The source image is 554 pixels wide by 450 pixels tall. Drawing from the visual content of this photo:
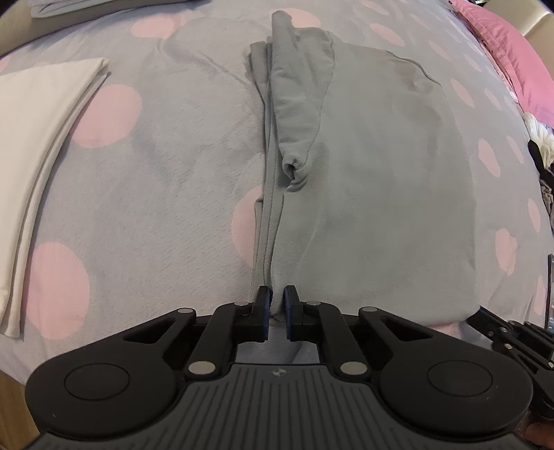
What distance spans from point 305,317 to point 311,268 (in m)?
0.056

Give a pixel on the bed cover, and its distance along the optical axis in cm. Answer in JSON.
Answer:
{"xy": [166, 194], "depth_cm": 16.6}

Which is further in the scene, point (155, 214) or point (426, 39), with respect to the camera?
point (426, 39)

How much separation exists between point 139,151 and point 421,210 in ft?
0.729

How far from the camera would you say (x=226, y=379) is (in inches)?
2.18

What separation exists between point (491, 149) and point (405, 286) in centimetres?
33.4

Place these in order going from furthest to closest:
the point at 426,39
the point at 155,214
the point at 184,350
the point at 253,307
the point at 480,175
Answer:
1. the point at 426,39
2. the point at 480,175
3. the point at 155,214
4. the point at 253,307
5. the point at 184,350

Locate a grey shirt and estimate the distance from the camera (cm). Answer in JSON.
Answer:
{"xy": [374, 180], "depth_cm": 17.7}

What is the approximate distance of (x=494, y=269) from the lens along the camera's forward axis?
22.6cm

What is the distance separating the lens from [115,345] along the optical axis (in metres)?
0.060

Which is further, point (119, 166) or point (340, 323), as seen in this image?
point (119, 166)

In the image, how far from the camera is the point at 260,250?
0.162 m

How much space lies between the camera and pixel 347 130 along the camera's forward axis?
0.184m

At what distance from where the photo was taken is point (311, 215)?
0.158 metres

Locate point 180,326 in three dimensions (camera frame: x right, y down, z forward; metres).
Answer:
(-0.034, 0.032, 0.080)

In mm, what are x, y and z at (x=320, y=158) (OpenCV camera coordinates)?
(27, -49, 163)

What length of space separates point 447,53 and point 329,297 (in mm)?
600

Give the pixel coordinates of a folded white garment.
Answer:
(38,145)

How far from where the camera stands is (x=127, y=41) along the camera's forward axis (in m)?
0.189

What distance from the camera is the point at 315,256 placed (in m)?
0.158
